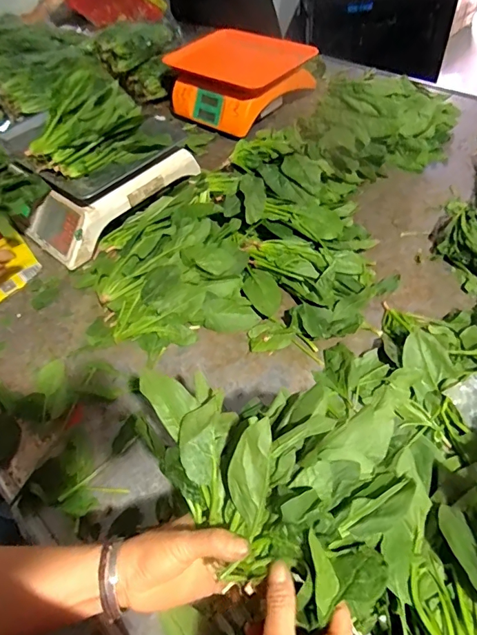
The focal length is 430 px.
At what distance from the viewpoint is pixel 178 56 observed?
1045 mm

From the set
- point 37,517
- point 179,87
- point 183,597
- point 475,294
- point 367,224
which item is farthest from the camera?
point 179,87

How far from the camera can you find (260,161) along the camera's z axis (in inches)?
29.87

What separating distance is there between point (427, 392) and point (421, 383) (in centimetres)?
1.1

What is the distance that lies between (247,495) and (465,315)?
41.5cm

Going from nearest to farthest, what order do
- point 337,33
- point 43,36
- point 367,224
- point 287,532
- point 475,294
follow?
1. point 287,532
2. point 475,294
3. point 367,224
4. point 43,36
5. point 337,33

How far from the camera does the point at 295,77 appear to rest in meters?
1.017

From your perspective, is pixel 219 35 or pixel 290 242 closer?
pixel 290 242

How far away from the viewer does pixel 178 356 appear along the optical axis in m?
0.618

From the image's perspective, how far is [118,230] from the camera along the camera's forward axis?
2.510ft

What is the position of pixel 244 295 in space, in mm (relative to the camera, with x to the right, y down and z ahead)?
(9, -33, 659)

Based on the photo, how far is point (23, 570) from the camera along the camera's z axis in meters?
0.339

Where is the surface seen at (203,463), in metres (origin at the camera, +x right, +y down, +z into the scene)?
(-0.030, 0.126, 0.373)

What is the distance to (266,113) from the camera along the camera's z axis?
1046 mm

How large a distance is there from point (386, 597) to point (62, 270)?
662 millimetres

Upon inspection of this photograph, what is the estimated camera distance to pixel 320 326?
0.609 metres

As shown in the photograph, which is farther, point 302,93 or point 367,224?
point 302,93

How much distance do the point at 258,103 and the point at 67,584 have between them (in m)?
0.920

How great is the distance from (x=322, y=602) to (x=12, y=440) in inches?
16.97

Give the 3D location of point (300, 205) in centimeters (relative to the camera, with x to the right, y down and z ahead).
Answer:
(10.0, -18.0, 69.7)

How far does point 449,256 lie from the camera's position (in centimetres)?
67.9

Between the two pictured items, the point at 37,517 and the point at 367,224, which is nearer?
the point at 37,517

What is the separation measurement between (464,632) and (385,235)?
0.562 meters
